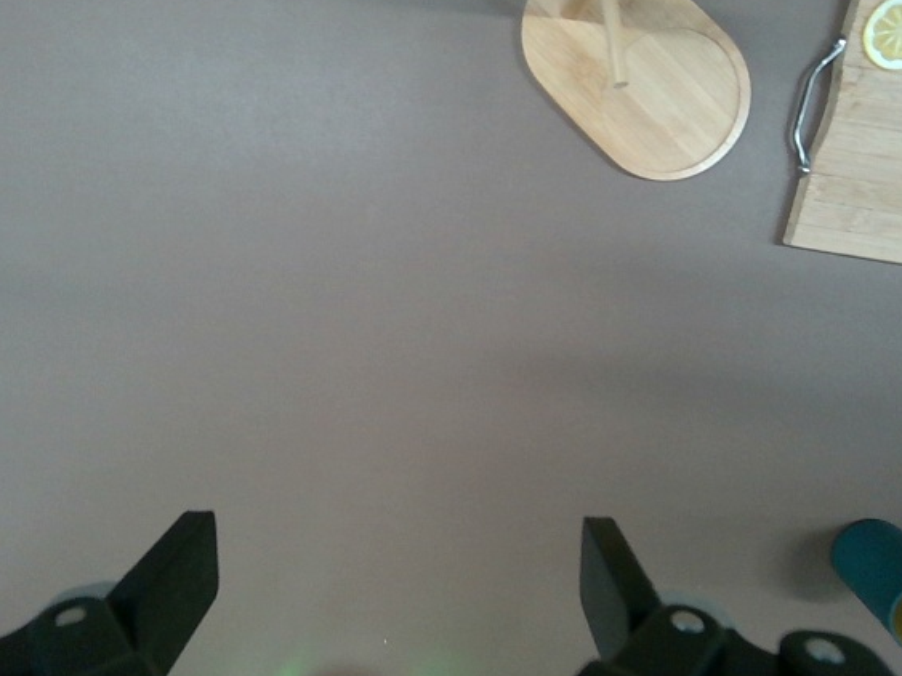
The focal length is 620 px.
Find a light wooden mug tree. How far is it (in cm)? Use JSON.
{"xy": [660, 109], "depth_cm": 54.1}
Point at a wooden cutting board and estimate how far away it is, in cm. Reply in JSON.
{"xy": [870, 201], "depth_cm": 54.1}
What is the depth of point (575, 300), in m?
0.588
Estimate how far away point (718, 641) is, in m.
0.100
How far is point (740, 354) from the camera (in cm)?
59.2
